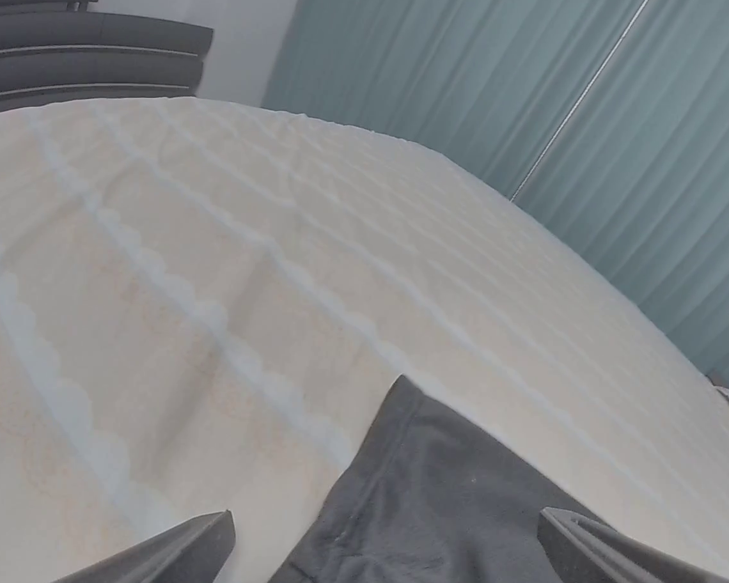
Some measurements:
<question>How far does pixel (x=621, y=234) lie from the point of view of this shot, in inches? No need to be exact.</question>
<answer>Around 49 in.</answer>
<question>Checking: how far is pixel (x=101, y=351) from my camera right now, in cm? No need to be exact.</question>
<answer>It's about 12 cm away.</answer>
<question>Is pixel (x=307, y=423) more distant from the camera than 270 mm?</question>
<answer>No.</answer>
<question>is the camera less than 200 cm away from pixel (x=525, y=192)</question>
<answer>Yes.</answer>
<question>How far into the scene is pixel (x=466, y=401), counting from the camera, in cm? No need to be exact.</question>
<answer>Pixel (x=466, y=401) sits about 20 cm away.</answer>
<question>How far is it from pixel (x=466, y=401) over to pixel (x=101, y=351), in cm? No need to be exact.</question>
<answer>The distance is about 20 cm.</answer>
